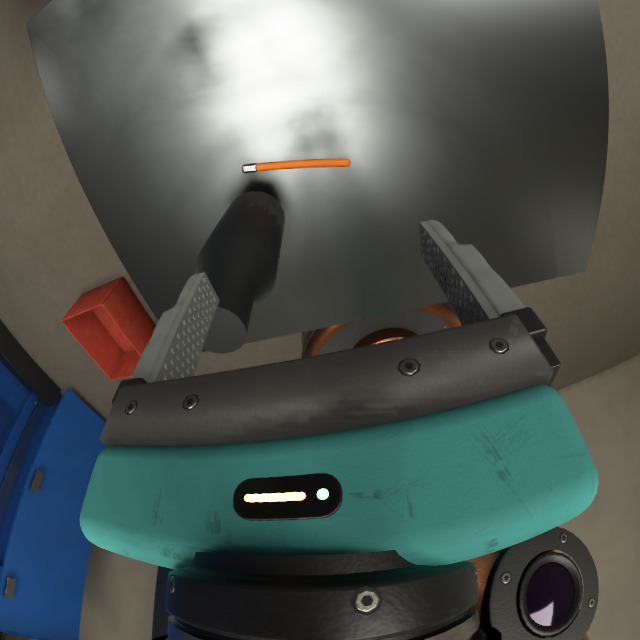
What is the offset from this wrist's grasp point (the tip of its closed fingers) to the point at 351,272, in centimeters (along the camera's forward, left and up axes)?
(41.1, -6.3, 5.9)

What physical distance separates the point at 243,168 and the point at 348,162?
0.160 metres

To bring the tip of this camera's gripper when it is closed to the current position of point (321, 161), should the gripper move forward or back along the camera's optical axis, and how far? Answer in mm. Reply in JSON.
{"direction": "forward", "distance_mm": 266}

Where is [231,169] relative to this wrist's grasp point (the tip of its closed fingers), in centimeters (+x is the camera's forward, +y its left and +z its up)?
(27.6, 13.6, 20.8)

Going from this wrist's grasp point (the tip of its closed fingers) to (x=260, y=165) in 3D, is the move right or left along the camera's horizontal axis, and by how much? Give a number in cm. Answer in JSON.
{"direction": "left", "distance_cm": 8.6}

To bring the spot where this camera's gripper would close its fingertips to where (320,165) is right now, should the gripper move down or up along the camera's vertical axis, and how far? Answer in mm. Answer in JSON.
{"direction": "up", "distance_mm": 204}

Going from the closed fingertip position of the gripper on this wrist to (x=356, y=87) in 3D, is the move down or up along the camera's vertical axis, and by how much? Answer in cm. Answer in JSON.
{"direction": "up", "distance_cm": 30.9}

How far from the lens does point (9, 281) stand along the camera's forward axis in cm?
114.8

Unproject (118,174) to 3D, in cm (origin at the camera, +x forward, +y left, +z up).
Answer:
(40.3, 34.8, 25.2)

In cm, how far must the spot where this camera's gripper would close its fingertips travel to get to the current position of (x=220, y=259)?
18.6

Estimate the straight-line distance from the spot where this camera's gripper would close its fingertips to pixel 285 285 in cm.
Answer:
43.0

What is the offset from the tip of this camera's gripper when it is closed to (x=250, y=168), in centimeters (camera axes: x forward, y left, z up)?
(26.5, 10.2, 20.1)

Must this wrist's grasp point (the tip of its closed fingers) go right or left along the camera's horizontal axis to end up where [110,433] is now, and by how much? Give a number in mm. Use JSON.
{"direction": "left", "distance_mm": 51}

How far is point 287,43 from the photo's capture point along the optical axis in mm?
302

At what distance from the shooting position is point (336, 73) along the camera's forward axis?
0.336 metres

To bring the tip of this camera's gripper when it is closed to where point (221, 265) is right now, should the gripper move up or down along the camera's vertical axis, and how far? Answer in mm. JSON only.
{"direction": "up", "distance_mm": 27}

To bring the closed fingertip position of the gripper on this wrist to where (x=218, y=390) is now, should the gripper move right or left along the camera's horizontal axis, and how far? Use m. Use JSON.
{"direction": "left", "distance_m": 0.020}

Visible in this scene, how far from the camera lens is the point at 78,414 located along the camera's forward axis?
5.722ft
